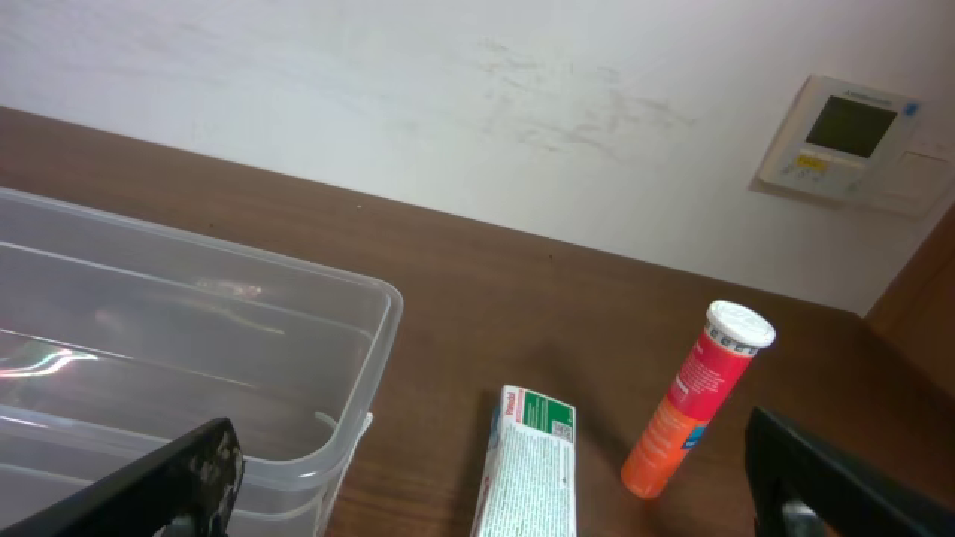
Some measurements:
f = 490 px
gripper tip distance to the white cap: 20.9 centimeters
forward distance from the jaw tips along the tool axis to the container near (173,328): 17.6 centimeters
fingertip-to-container near (173,328) lateral offset: 18.2 centimeters left
